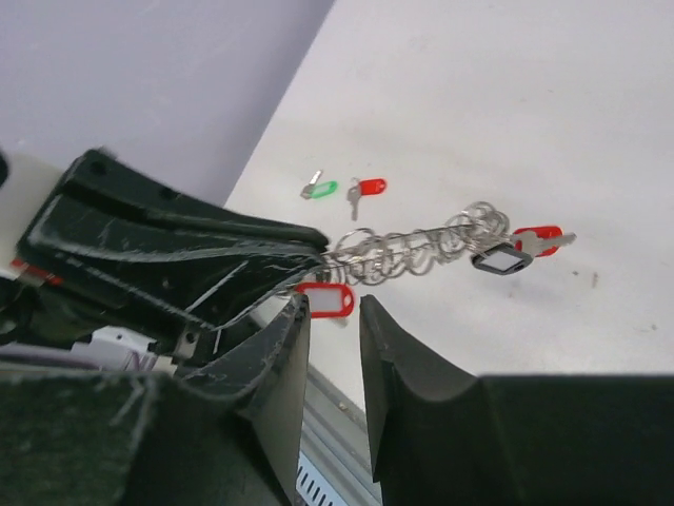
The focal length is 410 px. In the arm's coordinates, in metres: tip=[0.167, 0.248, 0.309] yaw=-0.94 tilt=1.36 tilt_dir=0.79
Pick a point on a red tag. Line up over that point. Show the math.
Red tag: pixel (331, 299)
Going straight down, the gripper lands at: (537, 385)
Gap right in the image ≈ -0.027 m
Gap up in the image ≈ 0.016 m
Image right, in the arm's axes = (cos(yaw), sin(yaw)) = (cos(-0.94), sin(-0.94)) = (0.590, -0.808)
Image up, in the arm's axes = (-sin(yaw), cos(yaw)) = (0.808, 0.590)
Move = gap right × image right + gap up × image up = -0.027 × (0.590, -0.808) + 0.016 × (0.808, 0.590) = (-0.003, 0.031) m
Target = tip + move = (0.167, 0.248) + (-0.003, 0.031) = (0.164, 0.279) m
Length of the move = √((-0.003)² + 0.031²) = 0.031 m
Lined up before the move (within 0.02 m)? 0.031 ≥ 0.02, so no
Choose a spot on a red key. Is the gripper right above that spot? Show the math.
Red key: pixel (371, 187)
Going straight down, the gripper lands at: (537, 385)
Gap right in the image ≈ -0.163 m
Gap up in the image ≈ 0.273 m
Image right, in the arm's axes = (cos(yaw), sin(yaw)) = (cos(-0.94), sin(-0.94)) = (0.590, -0.808)
Image up, in the arm's axes = (-sin(yaw), cos(yaw)) = (0.808, 0.590)
Move = gap right × image right + gap up × image up = -0.163 × (0.590, -0.808) + 0.273 × (0.808, 0.590) = (0.124, 0.293) m
Target = tip + move = (0.167, 0.248) + (0.124, 0.293) = (0.291, 0.541) m
Length of the move = √(0.124² + 0.293²) = 0.318 m
Lined up (within 0.02 m)? 0.318 ≥ 0.02, so no
